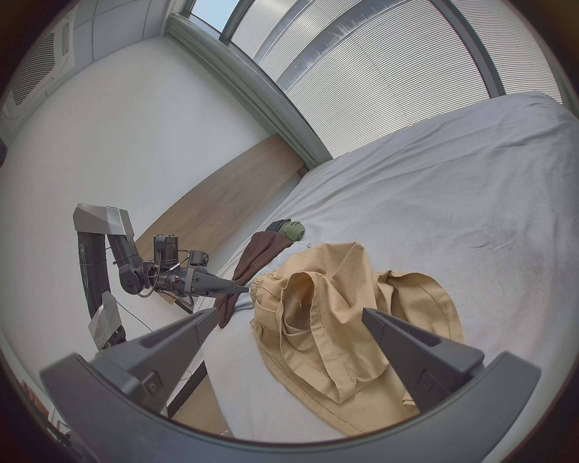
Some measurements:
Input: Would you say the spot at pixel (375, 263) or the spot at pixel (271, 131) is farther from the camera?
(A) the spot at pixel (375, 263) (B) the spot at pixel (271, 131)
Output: (B) the spot at pixel (271, 131)
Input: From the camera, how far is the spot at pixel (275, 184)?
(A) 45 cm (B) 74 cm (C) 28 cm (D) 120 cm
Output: (D) 120 cm
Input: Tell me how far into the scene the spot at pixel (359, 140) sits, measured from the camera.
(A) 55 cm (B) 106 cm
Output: (B) 106 cm
